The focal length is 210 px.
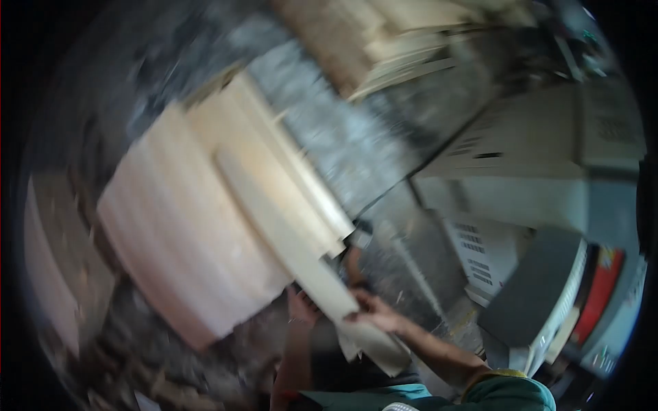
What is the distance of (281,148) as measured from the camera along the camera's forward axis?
80.6cm

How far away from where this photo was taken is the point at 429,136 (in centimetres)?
113.4

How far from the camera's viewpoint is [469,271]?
1.113 m

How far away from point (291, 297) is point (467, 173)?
2.672 feet

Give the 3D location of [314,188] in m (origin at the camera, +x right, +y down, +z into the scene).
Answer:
(-0.070, -0.080, 0.842)

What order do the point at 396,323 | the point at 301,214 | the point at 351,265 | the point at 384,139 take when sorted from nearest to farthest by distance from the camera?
the point at 396,323, the point at 301,214, the point at 351,265, the point at 384,139

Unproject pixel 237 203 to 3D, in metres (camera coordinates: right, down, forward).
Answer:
(-0.325, -0.019, 0.681)

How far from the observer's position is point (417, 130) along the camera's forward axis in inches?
43.68

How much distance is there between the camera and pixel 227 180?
2.221ft

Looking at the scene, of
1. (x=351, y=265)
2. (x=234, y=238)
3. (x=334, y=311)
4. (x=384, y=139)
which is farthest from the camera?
(x=384, y=139)

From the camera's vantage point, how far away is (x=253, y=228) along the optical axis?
69.6 cm

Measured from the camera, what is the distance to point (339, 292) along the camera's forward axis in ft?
1.494

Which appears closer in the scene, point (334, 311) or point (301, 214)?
point (334, 311)

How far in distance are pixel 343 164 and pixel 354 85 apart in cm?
40.3

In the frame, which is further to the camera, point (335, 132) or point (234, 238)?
point (335, 132)

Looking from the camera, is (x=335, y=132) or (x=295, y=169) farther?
(x=335, y=132)

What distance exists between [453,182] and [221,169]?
91.5 centimetres

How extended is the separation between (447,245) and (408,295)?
0.432 m

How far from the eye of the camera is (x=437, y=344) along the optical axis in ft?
1.031

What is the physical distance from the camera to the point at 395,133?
1.090m

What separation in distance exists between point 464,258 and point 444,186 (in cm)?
58.1

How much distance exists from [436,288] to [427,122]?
1.116 meters

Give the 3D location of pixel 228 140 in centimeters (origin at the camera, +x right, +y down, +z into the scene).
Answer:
(-38.8, -25.5, 69.4)
